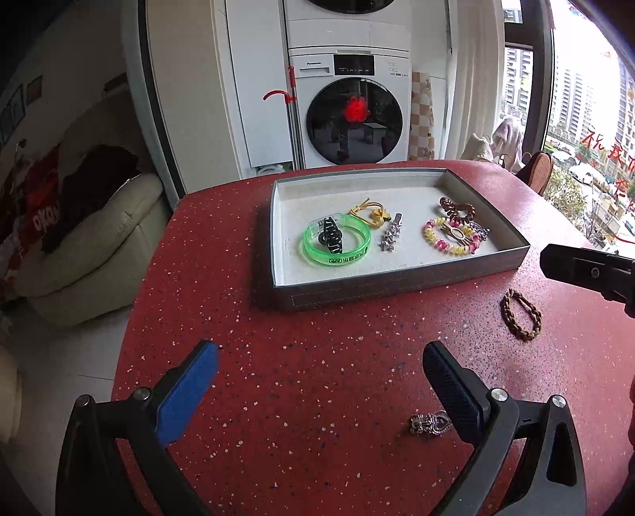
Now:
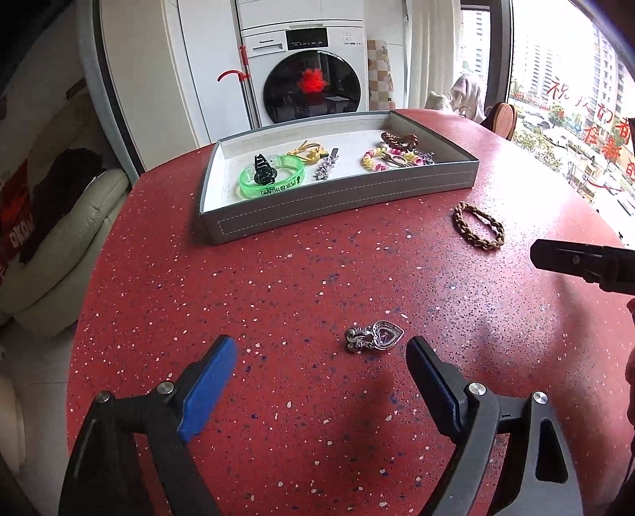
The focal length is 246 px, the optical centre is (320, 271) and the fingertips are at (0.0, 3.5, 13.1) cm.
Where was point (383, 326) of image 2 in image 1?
[440, 414]
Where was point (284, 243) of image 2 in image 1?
[355, 323]
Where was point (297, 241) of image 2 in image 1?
[367, 322]
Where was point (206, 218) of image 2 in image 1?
[280, 291]
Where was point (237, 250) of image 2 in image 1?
[307, 323]
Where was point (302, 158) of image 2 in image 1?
[366, 222]
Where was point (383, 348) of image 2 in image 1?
[438, 433]
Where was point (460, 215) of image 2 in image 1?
[509, 304]
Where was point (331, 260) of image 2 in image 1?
[399, 348]
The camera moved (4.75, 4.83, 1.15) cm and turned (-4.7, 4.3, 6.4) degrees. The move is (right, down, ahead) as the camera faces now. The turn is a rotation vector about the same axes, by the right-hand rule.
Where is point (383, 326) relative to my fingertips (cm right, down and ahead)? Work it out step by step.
Same point in image 1: (440, 414)
Lens distortion: too large to triangulate
Depth ≈ 14.1 cm
Right of the camera ≈ 3.8 cm
Down from the camera ≈ 3.3 cm
Offset = (right, down, depth) - fingertips = (3.8, 3.3, 14.1) - (0.0, 3.5, 13.1) = (3.8, -0.2, 1.0) cm
Between the fingers? maybe
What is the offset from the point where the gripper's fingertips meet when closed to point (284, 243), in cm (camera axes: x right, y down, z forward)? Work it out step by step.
Same point in image 1: (355, 323)
Lens distortion: small
With the camera's turn undone = (355, 323) rotated by (4.7, -4.3, -6.4) degrees = (340, 299)
Disparity in x = 340 - 284 = 56 px
Pixels from centre = 340 - 320 = 20 px
Depth = (focal length · move right - pixels from centre · move ahead) / disparity = (246 · 4.75 - 20 · 1.15) / 56 = (1168.5 - 23) / 56 = 1145.5 / 56 = 20.5 cm
Right of the camera = (x - centre x) · depth / focal length = (284 - 320) · 20.5 / 246 = -3.0 cm
Down from the camera = (y - centre y) · depth / focal length = (243 - 271) · 20.5 / 246 = -2.3 cm
Offset = (right, down, depth) - fingertips = (-3.0, -2.3, 20.5) - (0.0, 3.5, 13.1) = (-3.0, -5.8, 7.4) cm
Between the fingers? no
